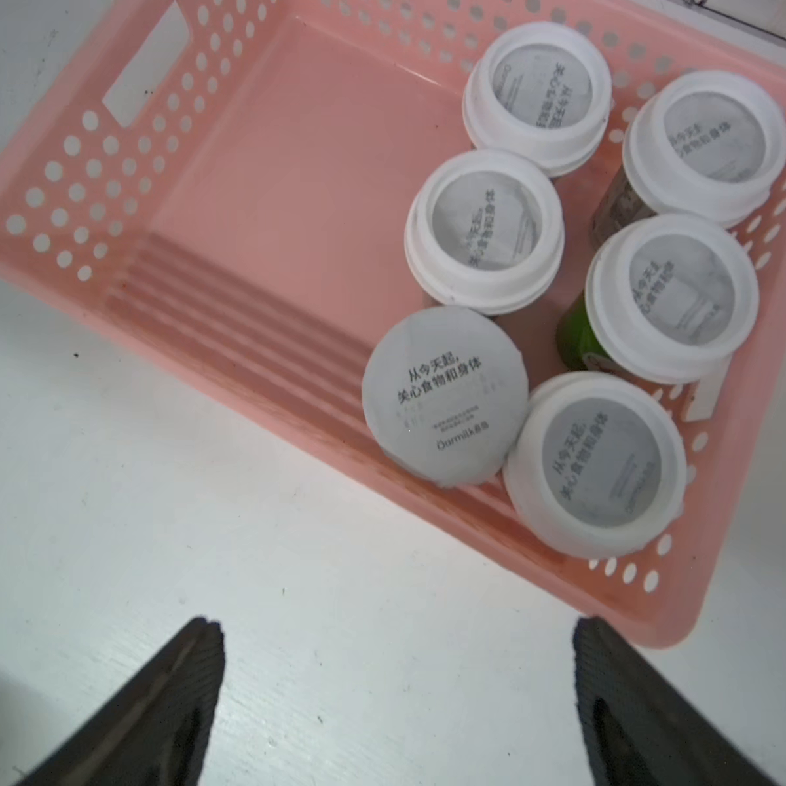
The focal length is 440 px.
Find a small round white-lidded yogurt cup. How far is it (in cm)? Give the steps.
Location: (538, 86)
Endpoints: (474, 67), (606, 121)
Span in the image = √((606 - 474)² + (121 - 67)²) = 143 px
True span ≈ 6.7 cm
Depth = focal length · true span / span in the image = 440 · 6.7 / 143 = 20.6 cm
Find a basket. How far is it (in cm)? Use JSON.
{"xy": [207, 224], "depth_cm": 28.1}
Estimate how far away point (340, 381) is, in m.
0.26
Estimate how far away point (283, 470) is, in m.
0.25
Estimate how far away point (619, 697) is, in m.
0.07
